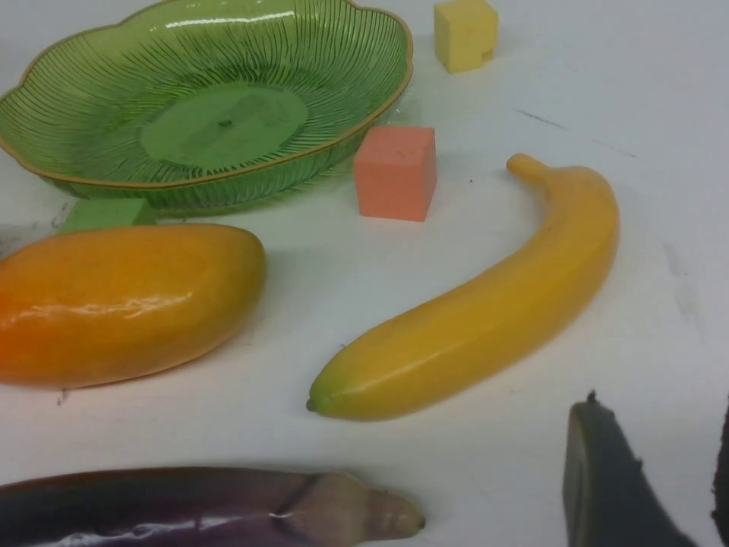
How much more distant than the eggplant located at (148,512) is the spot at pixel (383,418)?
4.7 cm
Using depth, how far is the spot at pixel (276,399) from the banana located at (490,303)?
9.4 cm
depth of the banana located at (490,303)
26.4 cm
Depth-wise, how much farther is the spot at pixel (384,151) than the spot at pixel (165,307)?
7.7 cm
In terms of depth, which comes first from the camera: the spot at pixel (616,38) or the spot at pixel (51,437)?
the spot at pixel (51,437)
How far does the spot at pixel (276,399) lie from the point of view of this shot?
27.9 cm
